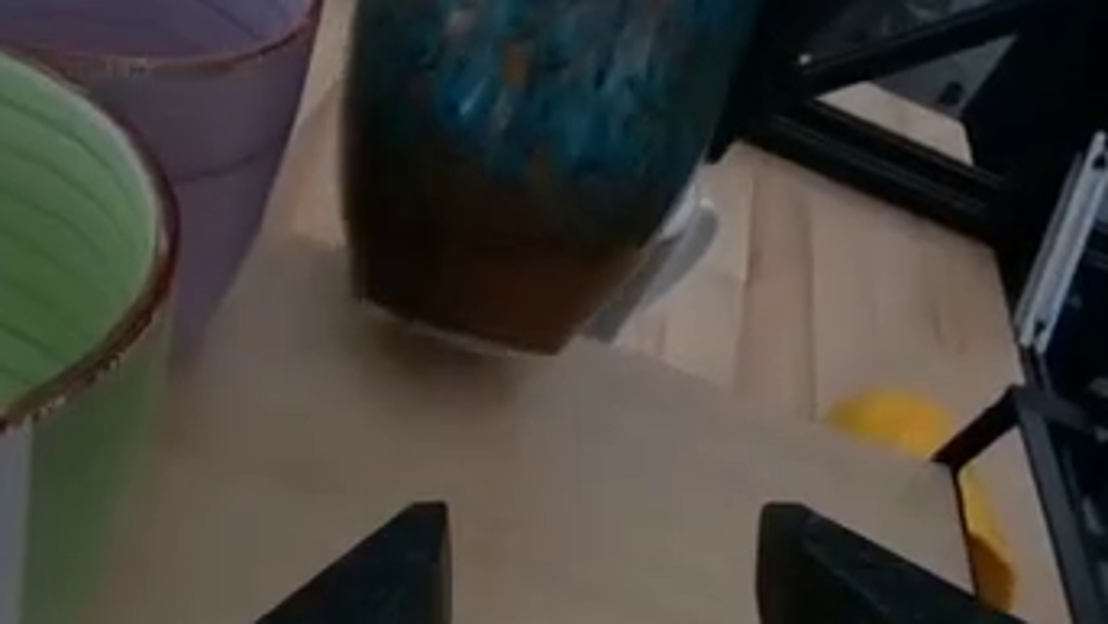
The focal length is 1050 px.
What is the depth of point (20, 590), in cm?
15.0
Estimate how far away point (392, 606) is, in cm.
8.0
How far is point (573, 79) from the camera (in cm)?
22.5
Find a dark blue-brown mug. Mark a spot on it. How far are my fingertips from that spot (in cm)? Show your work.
Where the fingertips would meet: at (622, 563), depth ≈ 11.0 cm
Dark blue-brown mug: at (534, 79), depth ≈ 22.4 cm
Ahead = object depth - fingertip depth = 22.4 - 11.0 = 11.4 cm
Right of the fingertips ≈ -0.8 cm
Down from the fingertips ≈ -8.4 cm
Distance = √(ahead² + right² + down²) = √(11.4² + (-0.8)² + (-8.4)²) = 14.2 cm
